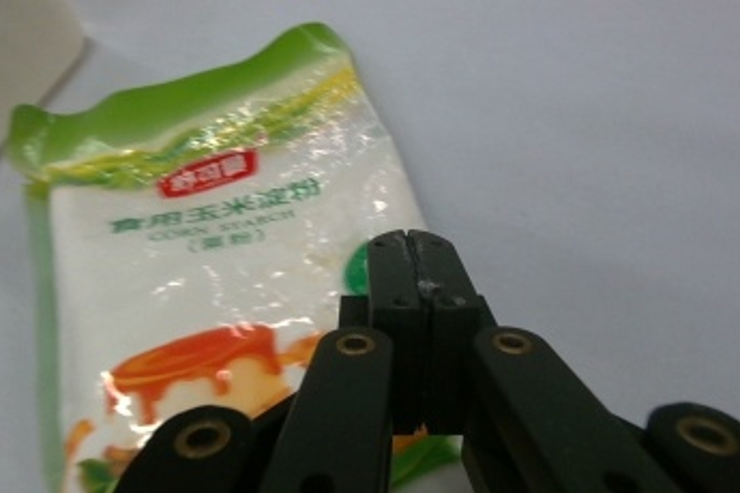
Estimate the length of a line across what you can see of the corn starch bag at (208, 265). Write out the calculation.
Physical span ≈ 15.2 cm
Edge pixels: (40, 314), (418, 206)
Apparent span = √((418 − 40)² + (314 − 206)²) = 393 px
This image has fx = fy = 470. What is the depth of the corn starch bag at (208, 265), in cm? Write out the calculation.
Depth = focal length × physical span ÷ apparent span = 470 × 15.2 ÷ 393 = 18.2 cm
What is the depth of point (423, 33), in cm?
21.3
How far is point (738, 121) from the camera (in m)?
0.166
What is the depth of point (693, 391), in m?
0.131
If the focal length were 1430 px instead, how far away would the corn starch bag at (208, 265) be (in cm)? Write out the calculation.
Depth = focal length × physical span ÷ apparent span = 1430 × 15.2 ÷ 393 = 55.3 cm
